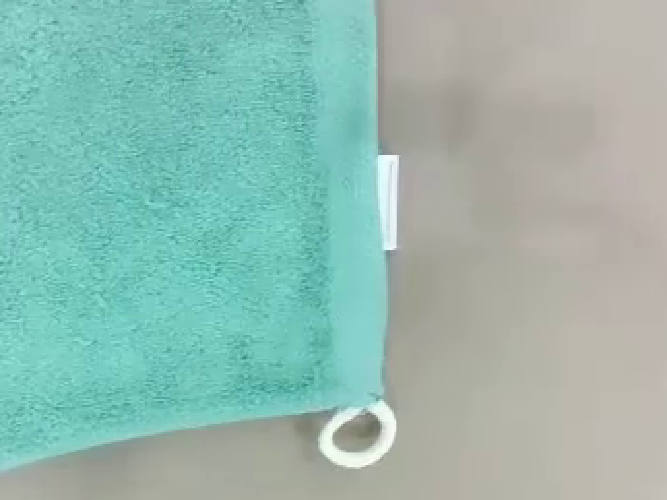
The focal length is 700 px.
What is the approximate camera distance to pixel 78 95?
187 mm

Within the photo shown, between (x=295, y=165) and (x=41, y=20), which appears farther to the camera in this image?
(x=295, y=165)

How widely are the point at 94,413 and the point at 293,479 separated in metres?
0.077

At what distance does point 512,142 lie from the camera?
23.2 centimetres

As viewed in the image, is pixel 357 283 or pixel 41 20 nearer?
pixel 41 20

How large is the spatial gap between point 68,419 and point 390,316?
11.2 centimetres

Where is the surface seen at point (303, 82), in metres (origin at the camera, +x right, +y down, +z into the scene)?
(-0.008, -0.050, 0.205)

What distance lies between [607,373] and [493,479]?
64mm

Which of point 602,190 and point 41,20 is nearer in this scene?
point 41,20

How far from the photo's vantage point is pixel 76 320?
0.670 feet

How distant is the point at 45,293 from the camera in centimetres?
19.9

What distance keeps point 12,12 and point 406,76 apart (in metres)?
0.118

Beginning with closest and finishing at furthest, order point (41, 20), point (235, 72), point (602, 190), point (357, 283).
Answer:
point (41, 20), point (235, 72), point (357, 283), point (602, 190)

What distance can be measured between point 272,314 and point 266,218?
0.032 metres

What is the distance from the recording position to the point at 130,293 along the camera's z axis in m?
0.207

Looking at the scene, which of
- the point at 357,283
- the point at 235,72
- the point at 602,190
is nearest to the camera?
the point at 235,72

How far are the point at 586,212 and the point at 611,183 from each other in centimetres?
1.5

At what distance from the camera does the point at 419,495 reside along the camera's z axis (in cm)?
26.2

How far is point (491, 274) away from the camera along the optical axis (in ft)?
0.798

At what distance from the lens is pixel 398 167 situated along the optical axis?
223 millimetres

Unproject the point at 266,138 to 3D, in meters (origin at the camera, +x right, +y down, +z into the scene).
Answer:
(-0.019, -0.033, 0.206)

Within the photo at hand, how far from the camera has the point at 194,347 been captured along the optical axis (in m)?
0.218

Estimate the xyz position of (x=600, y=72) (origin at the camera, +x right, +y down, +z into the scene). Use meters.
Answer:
(0.095, -0.064, 0.234)
